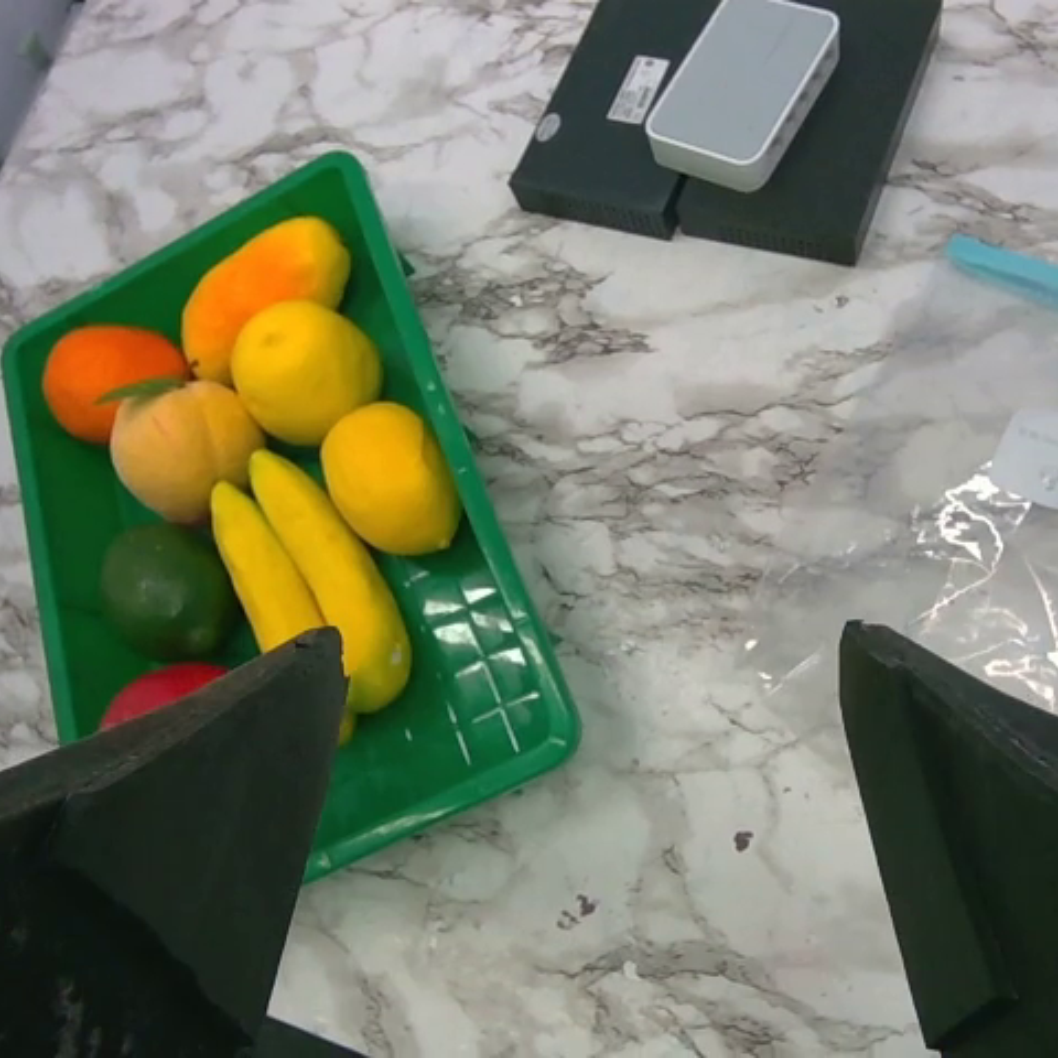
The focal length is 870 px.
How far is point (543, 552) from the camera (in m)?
0.46
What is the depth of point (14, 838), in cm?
6.9
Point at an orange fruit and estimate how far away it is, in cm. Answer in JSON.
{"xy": [100, 358], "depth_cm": 47.4}
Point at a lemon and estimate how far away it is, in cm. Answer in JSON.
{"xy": [305, 364], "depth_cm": 44.0}
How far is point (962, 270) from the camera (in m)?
0.44
